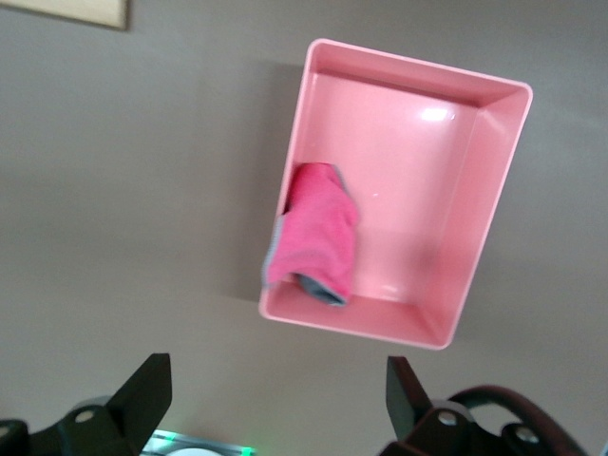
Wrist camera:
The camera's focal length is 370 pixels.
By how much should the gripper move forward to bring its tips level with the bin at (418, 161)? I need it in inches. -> 13.8
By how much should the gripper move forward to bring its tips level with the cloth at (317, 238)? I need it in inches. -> 11.3
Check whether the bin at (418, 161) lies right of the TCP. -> yep
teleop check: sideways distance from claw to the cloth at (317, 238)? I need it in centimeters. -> 2.7 right
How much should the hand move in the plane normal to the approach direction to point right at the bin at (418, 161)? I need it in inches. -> 6.6 right and 4.4 up
